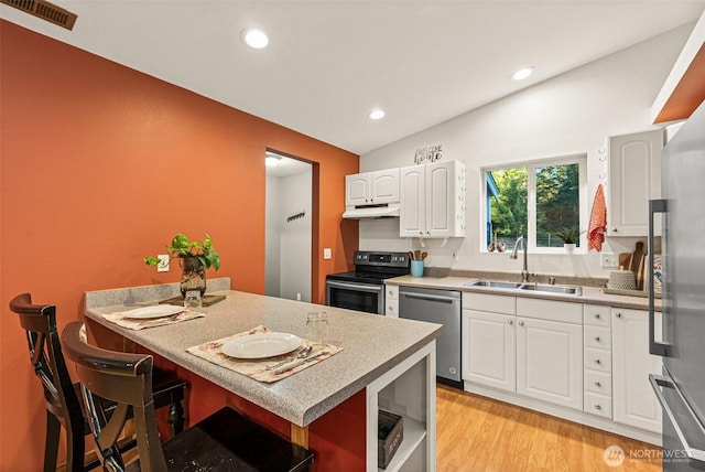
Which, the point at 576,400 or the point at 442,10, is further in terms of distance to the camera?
the point at 576,400

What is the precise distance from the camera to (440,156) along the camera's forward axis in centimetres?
345

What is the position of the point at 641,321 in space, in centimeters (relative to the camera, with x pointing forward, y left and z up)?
(199, -184, -54)

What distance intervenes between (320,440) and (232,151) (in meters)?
2.25

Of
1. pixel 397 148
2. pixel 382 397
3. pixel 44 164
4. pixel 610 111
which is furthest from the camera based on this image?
pixel 397 148

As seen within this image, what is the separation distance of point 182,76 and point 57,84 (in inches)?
26.7

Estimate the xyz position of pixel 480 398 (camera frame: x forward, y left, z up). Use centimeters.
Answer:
(260, -106, -135)

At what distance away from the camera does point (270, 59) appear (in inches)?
82.5

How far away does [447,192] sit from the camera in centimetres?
311

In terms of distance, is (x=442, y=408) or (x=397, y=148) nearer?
(x=442, y=408)

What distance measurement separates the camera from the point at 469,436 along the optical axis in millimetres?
2113

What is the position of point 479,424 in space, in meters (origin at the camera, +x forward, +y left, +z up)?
(2.25, -0.91, -1.35)

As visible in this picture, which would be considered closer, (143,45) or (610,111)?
(143,45)

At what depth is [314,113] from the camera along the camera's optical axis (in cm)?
287

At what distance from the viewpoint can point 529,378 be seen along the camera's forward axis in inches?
93.8

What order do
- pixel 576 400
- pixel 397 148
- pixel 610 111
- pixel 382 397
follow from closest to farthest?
pixel 382 397 < pixel 576 400 < pixel 610 111 < pixel 397 148

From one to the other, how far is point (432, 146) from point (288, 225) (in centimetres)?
263

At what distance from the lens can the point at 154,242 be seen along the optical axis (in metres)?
2.11

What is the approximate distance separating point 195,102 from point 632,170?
10.6 feet

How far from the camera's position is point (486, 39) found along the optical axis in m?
2.17

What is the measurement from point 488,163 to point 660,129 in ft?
4.14

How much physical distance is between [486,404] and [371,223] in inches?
89.1

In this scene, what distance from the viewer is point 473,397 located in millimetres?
2615
